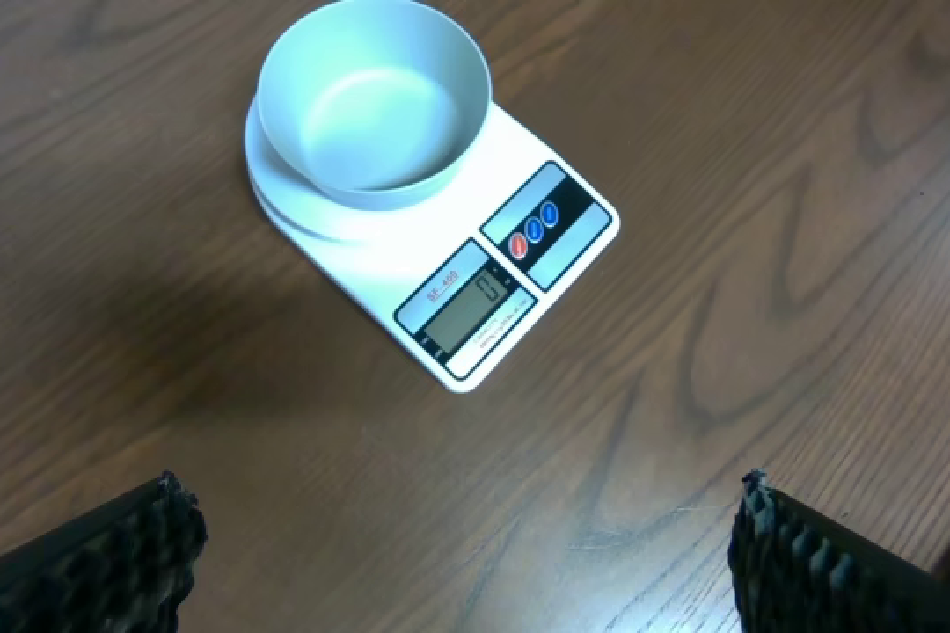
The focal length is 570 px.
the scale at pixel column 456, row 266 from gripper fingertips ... 24.9 centimetres.
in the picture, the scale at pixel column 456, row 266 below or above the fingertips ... Above.
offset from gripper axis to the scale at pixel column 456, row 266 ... Left 0.8 centimetres / down 4.9 centimetres.
